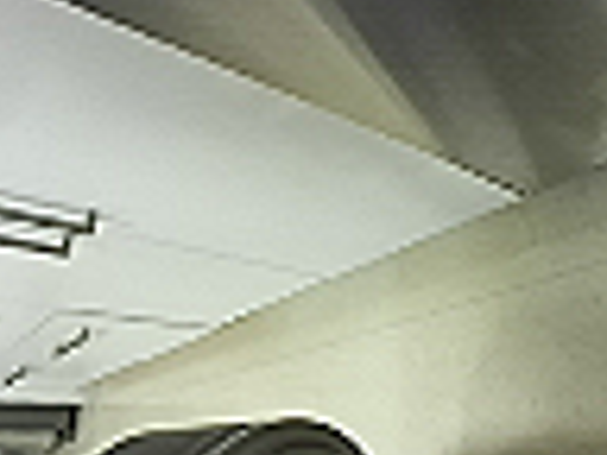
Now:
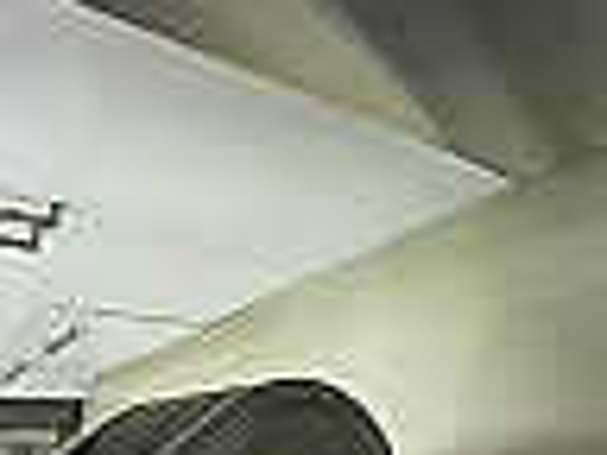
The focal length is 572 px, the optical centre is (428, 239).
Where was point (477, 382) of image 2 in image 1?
[482, 382]
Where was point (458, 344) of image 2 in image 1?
[464, 346]
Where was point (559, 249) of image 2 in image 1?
[560, 258]
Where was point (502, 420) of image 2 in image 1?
[506, 417]
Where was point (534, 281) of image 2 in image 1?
[536, 287]
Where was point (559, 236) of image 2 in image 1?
[560, 246]
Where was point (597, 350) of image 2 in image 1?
[596, 352]
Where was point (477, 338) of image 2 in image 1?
[482, 340]
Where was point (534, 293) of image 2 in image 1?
[536, 299]
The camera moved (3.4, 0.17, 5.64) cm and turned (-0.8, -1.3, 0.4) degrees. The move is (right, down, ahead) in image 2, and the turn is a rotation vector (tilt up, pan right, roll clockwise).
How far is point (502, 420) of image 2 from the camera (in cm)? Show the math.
Match in image 1: (506, 417)
Lens distortion: small
Corrected for the turn = (506, 417) rotated by (0.8, 1.3, -0.4) degrees = (520, 408)
Shift in x = 520 - 502 = 18 px
Pixels from centre = 520 - 428 = 92 px
Depth = (focal length · move right - pixels from centre · move ahead) / shift = (572 · 3.4 - 92 · 5.64) / 18 = (1944.8 - 518.88) / 18 = 1425.92 / 18 = 79.2 cm
